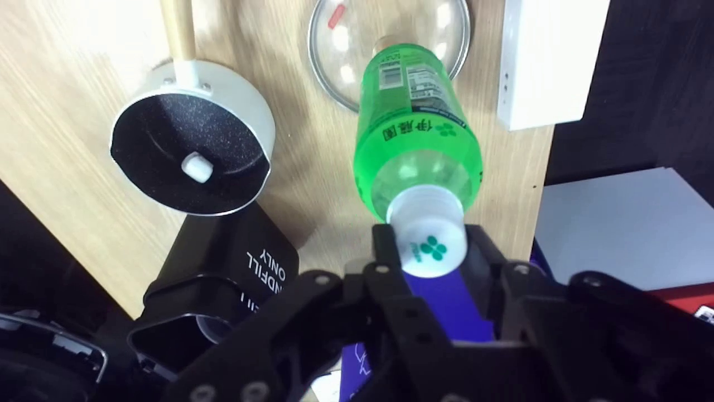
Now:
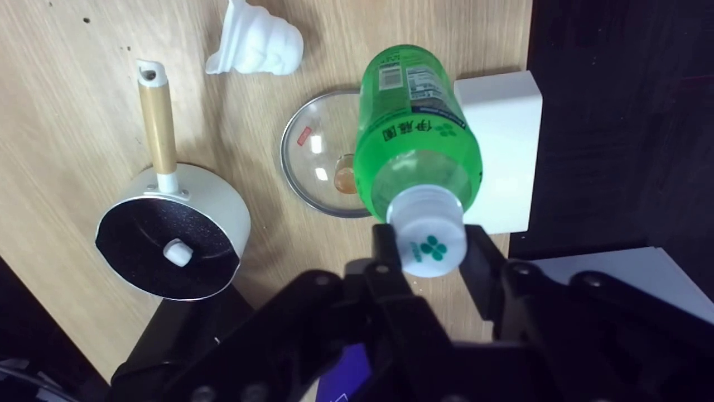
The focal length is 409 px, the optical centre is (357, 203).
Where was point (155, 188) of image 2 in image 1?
[173, 82]
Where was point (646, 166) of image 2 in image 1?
[663, 82]
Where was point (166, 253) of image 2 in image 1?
[185, 168]
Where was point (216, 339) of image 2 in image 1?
[248, 254]
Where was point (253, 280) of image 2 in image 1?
[278, 197]
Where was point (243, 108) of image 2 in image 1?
out of view
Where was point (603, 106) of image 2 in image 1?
[623, 17]
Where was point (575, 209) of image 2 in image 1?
[588, 131]
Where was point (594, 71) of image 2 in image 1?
out of view
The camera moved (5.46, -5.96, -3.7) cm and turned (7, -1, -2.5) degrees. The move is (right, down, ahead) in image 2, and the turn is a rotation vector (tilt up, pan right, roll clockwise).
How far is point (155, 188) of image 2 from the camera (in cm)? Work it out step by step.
Match in image 1: (173, 82)
Lens distortion: small
With the camera's turn undone = (173, 82) rotated by (-7, 1, 2.5) degrees = (191, 128)
Shift in y = 128 - 188 = -60 px
Pixels from centre = 128 - 203 = -75 px
Depth = (focal length * move down - pixels from centre * move ahead) / shift = (409 * (-5.96) - (-75) * (-3.7)) / (-60) = (-2437.64 - 277.5) / (-60) = -2715.14 / (-60) = 45.3 cm
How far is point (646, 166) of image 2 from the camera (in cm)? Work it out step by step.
Match in image 1: (663, 82)
Lens distortion: small
With the camera's turn undone = (663, 82) rotated by (-7, 1, 2.5) degrees = (670, 147)
Shift in x = 670 - 646 = 24 px
Pixels from centre = 670 - 357 = 313 px
Depth = (focal length * move right - pixels from centre * move ahead) / shift = (409 * 5.46 - 313 * (-3.7)) / 24 = (2233.14 - (-1158.1)) / 24 = 3391.24 / 24 = 141.3 cm
